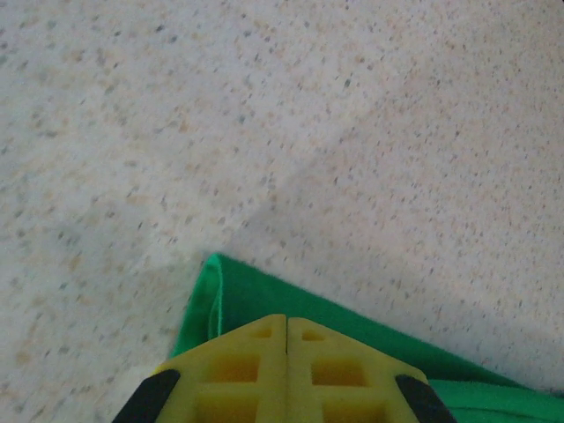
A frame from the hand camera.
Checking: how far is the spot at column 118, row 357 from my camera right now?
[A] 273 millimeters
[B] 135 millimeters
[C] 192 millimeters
B
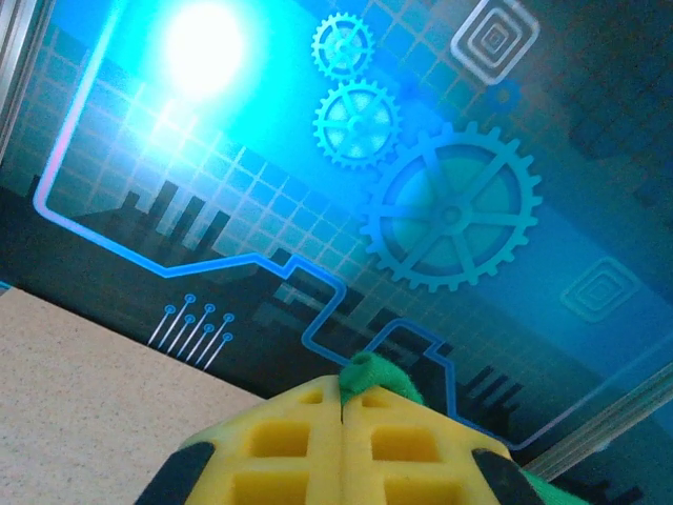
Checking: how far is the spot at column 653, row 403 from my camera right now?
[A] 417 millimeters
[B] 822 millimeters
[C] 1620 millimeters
B
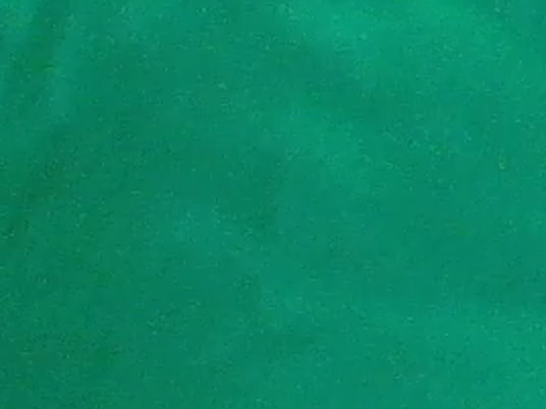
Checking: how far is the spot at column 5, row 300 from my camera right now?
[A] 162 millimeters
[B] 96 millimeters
A
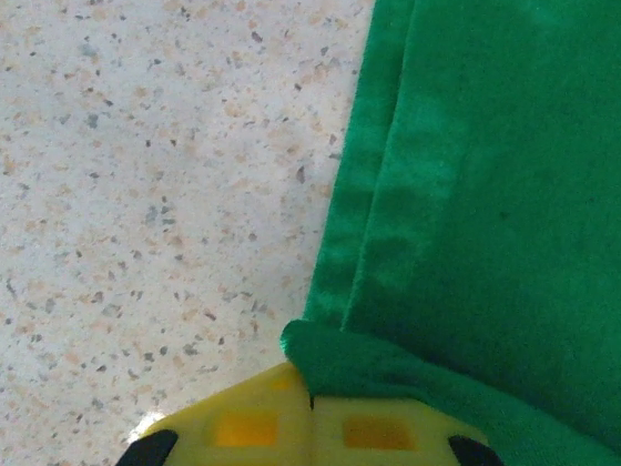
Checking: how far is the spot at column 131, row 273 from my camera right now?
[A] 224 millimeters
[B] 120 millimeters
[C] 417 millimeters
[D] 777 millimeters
B
